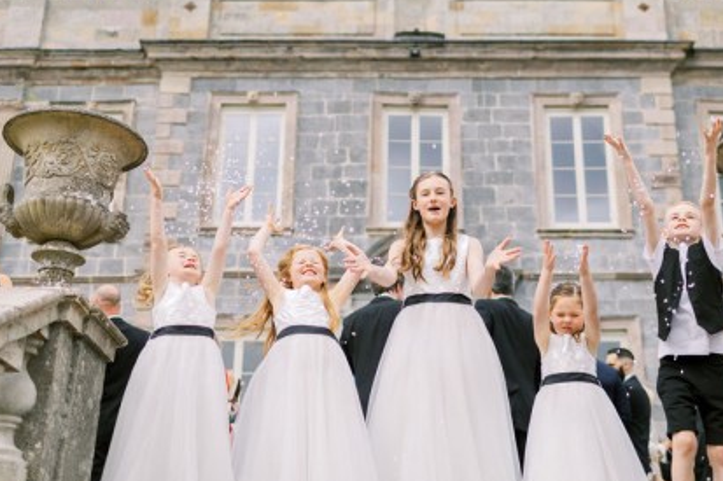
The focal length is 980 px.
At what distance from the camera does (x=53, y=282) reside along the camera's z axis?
5.32 m

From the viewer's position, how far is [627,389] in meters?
6.92

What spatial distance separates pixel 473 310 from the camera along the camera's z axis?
16.7ft

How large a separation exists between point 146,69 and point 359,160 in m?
3.65

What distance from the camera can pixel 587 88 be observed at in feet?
48.3

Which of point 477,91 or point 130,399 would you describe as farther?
point 477,91

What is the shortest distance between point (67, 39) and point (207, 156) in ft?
10.3

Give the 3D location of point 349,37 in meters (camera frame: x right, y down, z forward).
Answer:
(-0.19, -3.13, 15.01)

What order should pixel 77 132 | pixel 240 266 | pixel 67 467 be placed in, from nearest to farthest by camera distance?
1. pixel 67 467
2. pixel 77 132
3. pixel 240 266

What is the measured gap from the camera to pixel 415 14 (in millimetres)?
15384

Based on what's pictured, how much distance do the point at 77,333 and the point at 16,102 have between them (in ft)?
37.4

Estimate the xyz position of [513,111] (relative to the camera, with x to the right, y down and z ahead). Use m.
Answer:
(2.30, -1.96, 14.64)

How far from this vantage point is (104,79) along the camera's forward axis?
1518 centimetres

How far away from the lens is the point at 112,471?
4764 mm

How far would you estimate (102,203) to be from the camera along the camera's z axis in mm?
5528

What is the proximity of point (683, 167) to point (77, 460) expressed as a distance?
11.5 metres

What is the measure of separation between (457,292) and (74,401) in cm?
195

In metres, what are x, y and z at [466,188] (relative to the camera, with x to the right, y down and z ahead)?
(1.54, -0.77, 14.28)

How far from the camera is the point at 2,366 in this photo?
12.8 feet

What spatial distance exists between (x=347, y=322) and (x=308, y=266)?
97 cm

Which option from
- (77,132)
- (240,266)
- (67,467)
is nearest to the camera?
(67,467)

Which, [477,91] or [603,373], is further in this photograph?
[477,91]

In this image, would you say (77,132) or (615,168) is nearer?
(77,132)
